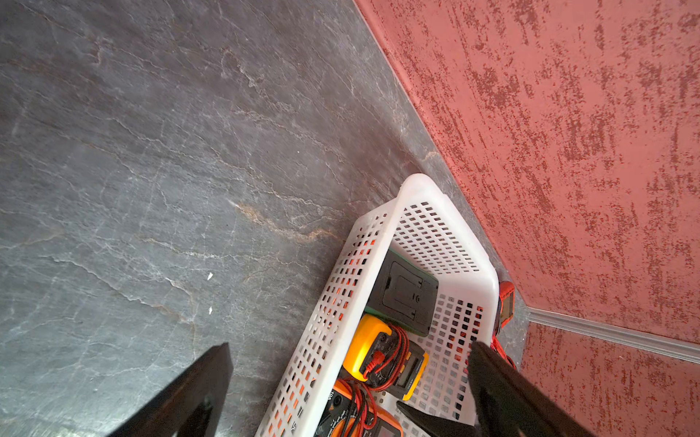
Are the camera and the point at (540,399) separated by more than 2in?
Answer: Yes.
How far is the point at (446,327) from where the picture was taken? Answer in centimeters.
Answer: 37.8
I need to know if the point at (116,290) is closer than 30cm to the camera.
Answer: Yes.
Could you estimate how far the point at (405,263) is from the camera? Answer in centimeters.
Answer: 33.1
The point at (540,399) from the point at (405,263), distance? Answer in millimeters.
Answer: 266
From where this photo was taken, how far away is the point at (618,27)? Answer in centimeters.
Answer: 25.8
